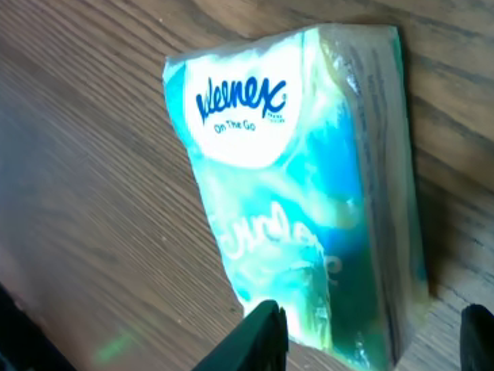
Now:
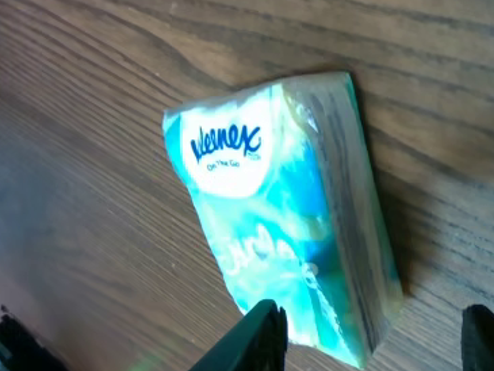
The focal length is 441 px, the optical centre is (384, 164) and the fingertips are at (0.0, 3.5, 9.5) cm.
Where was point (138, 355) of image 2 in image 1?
[119, 328]
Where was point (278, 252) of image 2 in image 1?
[294, 237]
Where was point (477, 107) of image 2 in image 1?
out of view
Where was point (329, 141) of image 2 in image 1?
[369, 107]
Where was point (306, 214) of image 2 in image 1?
[335, 195]
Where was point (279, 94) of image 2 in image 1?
[314, 40]
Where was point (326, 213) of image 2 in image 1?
[360, 195]
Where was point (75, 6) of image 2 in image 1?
out of view
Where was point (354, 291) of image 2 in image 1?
[382, 294]
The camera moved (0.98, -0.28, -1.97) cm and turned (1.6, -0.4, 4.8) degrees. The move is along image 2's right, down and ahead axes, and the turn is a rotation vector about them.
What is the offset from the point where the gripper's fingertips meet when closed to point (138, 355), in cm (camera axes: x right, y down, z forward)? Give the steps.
In image 1: (119, 328)
Lens distortion: small
Corrected for the turn = (119, 328) rotated by (-1.6, 0.4, -4.8) degrees = (135, 363)
Disparity in y = 363 - 355 = 8 px, too small to triangulate
Depth by eye ~ 28.4 cm
Right of the camera ~ -16.0 cm
Down from the camera ~ 12.4 cm
From the fingertips = (right, down, depth) - fingertips = (-16.0, 12.4, 28.4) - (0.0, 3.5, 9.5) = (-16.0, 8.9, 18.9) cm
Would the fingertips close on that exact spot? no
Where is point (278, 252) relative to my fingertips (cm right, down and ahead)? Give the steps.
In image 1: (294, 237)
Lens distortion: small
Corrected for the turn = (294, 237) rotated by (-1.6, 0.4, -4.8) degrees = (304, 257)
Disparity in x = 304 - 278 = 26 px
Pixels from centre = 304 - 384 = -80 px
Depth = (focal length * move right - pixels from centre * move ahead) / disparity = (441 * 0.98 - (-80) * (-1.97)) / 26 = (432.18 - 157.6) / 26 = 274.58 / 26 = 10.6 cm
Right of the camera = (x - centre x) * depth / focal length = (278 - 384) * 10.6 / 441 = -2.5 cm
Down from the camera = (y - centre y) * depth / focal length = (252 - 164) * 10.6 / 441 = 2.1 cm
From the fingertips = (right, down, depth) - fingertips = (-2.5, 2.1, 10.6) - (0.0, 3.5, 9.5) = (-2.5, -1.4, 1.1) cm
Would the fingertips close on that exact spot? maybe
